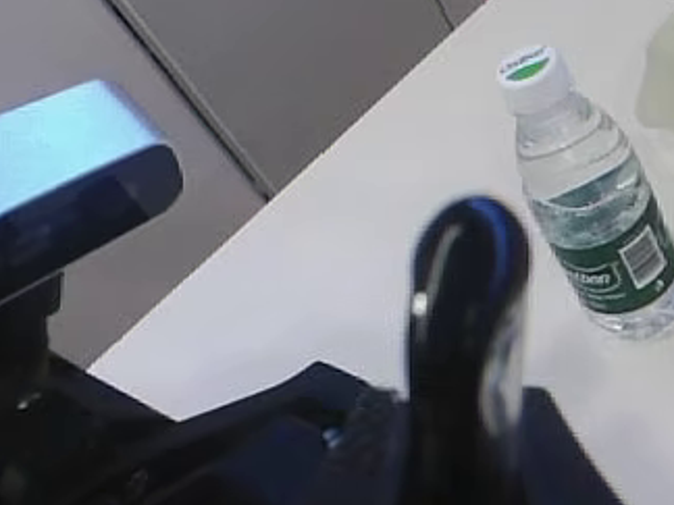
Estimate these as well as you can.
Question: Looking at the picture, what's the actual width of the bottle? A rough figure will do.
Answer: 6 cm

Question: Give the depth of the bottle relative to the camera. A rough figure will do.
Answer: 50 cm

